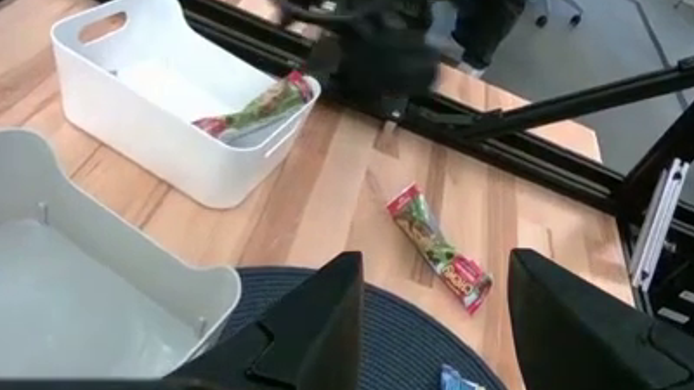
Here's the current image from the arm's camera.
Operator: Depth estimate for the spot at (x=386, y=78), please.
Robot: Depth: 14.0 inches.
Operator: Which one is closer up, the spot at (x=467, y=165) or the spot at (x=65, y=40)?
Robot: The spot at (x=65, y=40) is in front.
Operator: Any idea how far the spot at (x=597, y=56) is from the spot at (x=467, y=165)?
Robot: Around 114.9 inches.
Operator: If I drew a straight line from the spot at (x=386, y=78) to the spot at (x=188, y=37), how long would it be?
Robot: My estimate is 11.2 inches.
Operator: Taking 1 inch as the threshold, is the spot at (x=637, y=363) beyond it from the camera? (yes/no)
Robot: yes
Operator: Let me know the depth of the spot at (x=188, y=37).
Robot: I'd estimate 22.1 inches.
